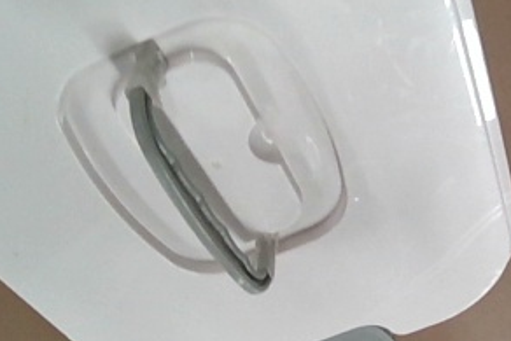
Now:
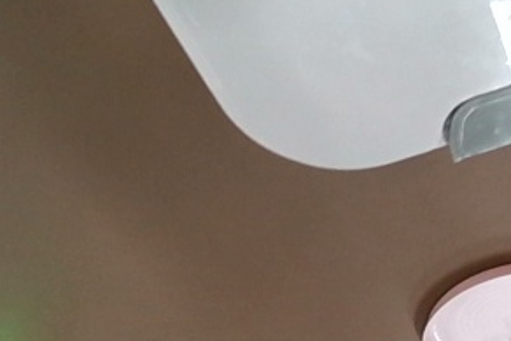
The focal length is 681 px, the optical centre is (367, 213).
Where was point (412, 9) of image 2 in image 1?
[242, 306]
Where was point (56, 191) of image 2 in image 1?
out of view
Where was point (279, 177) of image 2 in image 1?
hidden
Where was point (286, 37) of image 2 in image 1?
[149, 332]
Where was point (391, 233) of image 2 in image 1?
out of view
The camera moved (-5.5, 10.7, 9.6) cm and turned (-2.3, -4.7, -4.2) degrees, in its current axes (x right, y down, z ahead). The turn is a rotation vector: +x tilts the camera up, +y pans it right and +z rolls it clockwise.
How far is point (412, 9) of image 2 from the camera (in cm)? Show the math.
Same point in image 1: (242, 306)
Lens distortion: small
With the camera's turn undone = (242, 306) rotated by (2.3, 4.7, 4.2) degrees = (294, 270)
Disparity in y = 270 - 9 = 261 px
Pixels from centre = 270 - 213 = 57 px
Depth = (focal length × move down - pixels from centre × move ahead) / disparity = (681 × 10.7 - 57 × 9.6) / 261 = (7286.7 - 547.2) / 261 = 6739.5 / 261 = 25.8 cm
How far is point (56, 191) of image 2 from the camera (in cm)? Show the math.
Same point in image 1: out of view, so can't triangulate
Depth ≈ 50.4 cm
